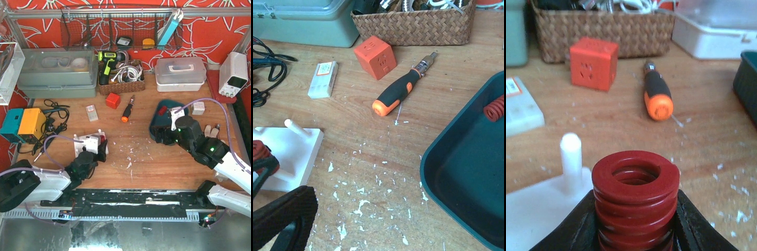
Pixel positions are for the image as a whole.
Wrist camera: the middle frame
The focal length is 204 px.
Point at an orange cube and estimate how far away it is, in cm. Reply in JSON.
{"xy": [375, 56], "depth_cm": 40.4}
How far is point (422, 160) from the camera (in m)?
0.269
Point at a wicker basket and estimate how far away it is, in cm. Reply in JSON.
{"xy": [416, 23], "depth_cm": 42.2}
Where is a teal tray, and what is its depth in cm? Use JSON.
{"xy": [445, 159], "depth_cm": 32.2}
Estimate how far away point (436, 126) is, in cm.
36.6
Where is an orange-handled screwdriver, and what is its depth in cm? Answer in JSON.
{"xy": [398, 94], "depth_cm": 38.0}
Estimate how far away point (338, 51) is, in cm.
53.0
